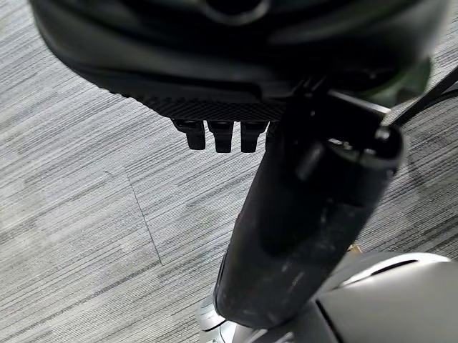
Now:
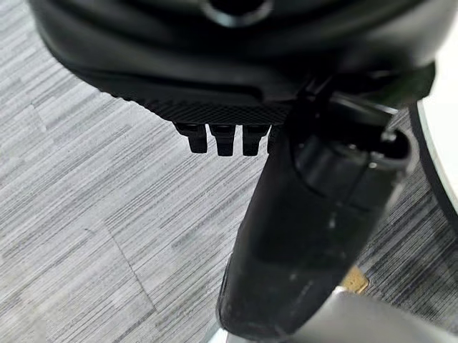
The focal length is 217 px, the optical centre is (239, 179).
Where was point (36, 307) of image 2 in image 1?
[48, 235]
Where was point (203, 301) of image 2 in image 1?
[207, 264]
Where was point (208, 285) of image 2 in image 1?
[215, 251]
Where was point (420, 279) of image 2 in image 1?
hidden
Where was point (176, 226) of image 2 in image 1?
[194, 187]
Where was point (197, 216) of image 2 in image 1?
[216, 182]
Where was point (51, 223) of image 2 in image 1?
[74, 159]
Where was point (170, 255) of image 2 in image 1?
[183, 214]
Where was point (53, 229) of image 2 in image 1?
[75, 165]
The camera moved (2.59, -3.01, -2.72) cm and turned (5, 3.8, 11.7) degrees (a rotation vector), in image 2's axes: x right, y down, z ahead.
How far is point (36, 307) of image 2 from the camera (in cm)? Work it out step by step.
Match in image 1: (48, 235)
Lens distortion: small
Corrected for the turn = (48, 235) rotated by (-5, -3.8, -11.7) degrees = (32, 303)
Parallax in x = 32 - 36 = -4 px, too small to triangulate
Estimated depth ≈ 59.7 cm
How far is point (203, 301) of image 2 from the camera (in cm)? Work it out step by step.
Match in image 1: (207, 264)
Lens distortion: small
Corrected for the turn = (207, 264) rotated by (-5, -3.8, -11.7) degrees = (212, 294)
Parallax in x = 212 - 203 = 9 px, too small to triangulate
Estimated depth ≈ 55.8 cm
